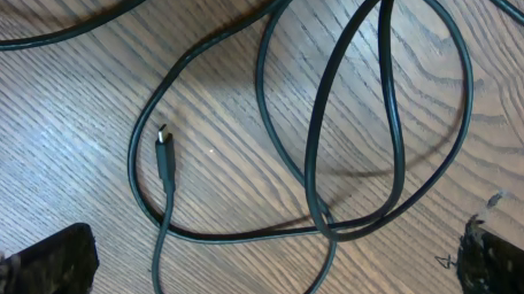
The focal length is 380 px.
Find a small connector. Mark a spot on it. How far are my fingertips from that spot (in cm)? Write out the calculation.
Where the fingertips would meet: at (276, 244), depth ≈ 9.5 cm
Small connector: at (164, 144), depth ≈ 20.0 cm
Ahead = object depth − fingertip depth = 20.0 − 9.5 = 10.5 cm
Right of the fingertips ≈ -6.1 cm
Down from the fingertips ≈ -1.7 cm
Distance = √(ahead² + right² + down²) = √(10.5² + (-6.1)² + (-1.7)²) = 12.3 cm
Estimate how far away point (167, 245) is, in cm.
23.5
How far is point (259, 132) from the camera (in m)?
0.21
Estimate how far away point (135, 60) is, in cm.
18.7
